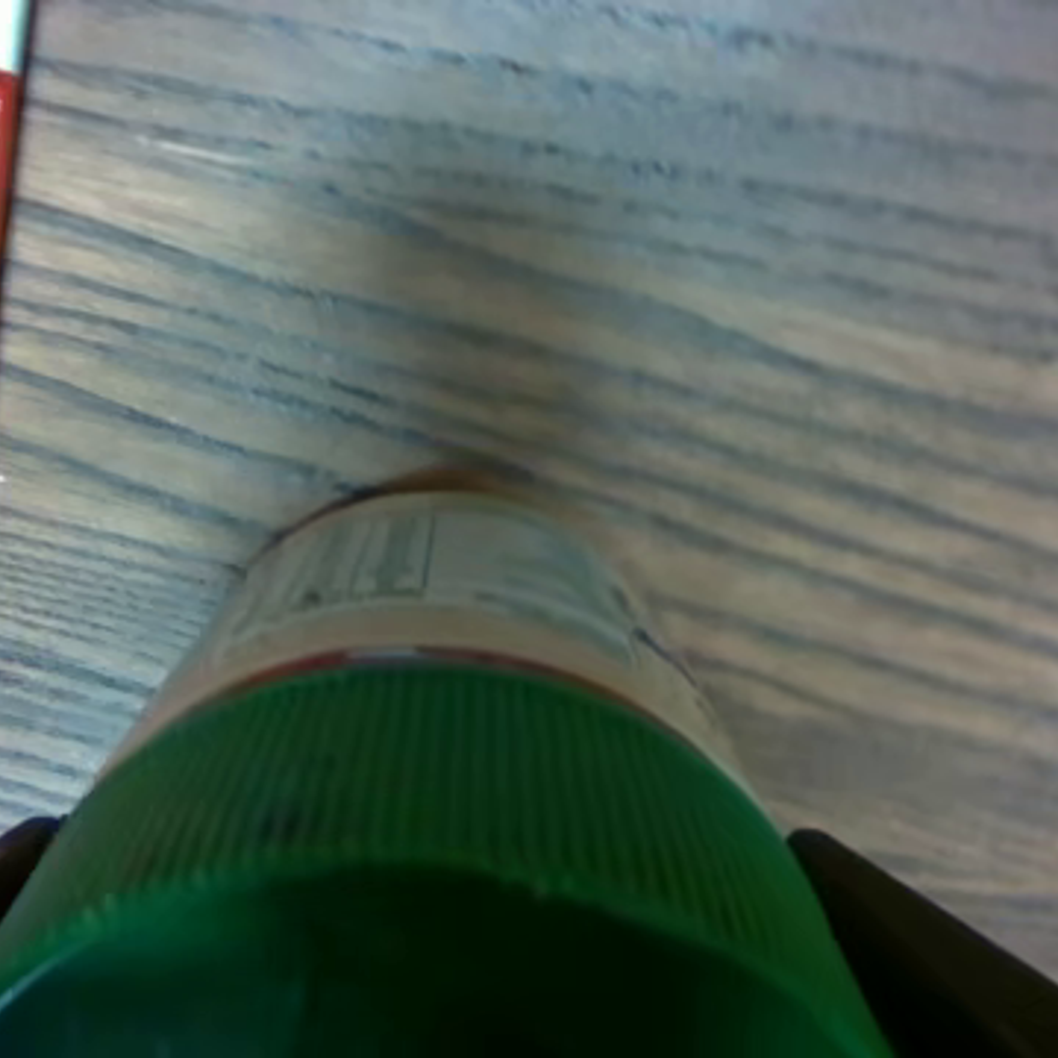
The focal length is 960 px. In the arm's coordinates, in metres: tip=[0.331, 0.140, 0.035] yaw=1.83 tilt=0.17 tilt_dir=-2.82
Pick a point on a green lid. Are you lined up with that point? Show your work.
Green lid: at (412, 862)
Spot straight below the gripper: (430, 691)
Gap right in the picture ≈ 0.000 m
Gap up in the picture ≈ 0.025 m, after correcting for the viewing angle (in raw pixels, the point is below the landing spot)
Picture right, in the arm's axes = (cos(yaw), sin(yaw)) = (cos(1.83), sin(1.83)) = (-0.256, 0.967)
Picture up, in the arm's axes = (-sin(yaw), cos(yaw)) = (-0.967, -0.256)
Move = gap right × picture right + gap up × picture up = 0.000 × (-0.256, 0.967) + 0.025 × (-0.967, -0.256) = (-0.024, -0.006) m
New position = tip + move = (0.331, 0.140) + (-0.024, -0.006) = (0.307, 0.134) m
Length of the move = √((-0.024)² + (-0.006)²) = 0.025 m
Lined up (within 0.02 m)? 0.025 ≥ 0.02, so no
